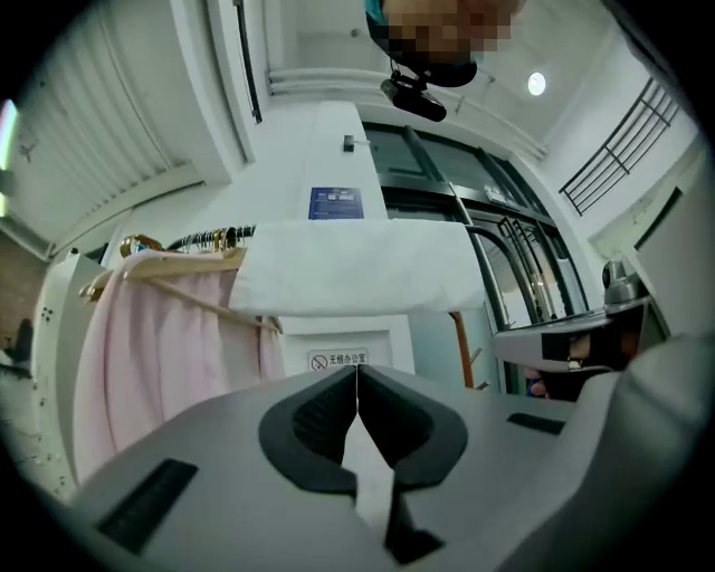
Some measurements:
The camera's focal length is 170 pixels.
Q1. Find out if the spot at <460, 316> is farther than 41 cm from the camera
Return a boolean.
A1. true

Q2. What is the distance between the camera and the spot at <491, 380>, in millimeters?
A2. 1025

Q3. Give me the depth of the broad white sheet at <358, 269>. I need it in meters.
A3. 0.315

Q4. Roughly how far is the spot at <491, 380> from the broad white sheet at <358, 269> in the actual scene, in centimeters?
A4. 149.5

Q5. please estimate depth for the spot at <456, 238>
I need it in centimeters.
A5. 37.5

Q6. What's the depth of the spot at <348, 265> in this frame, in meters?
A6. 0.316

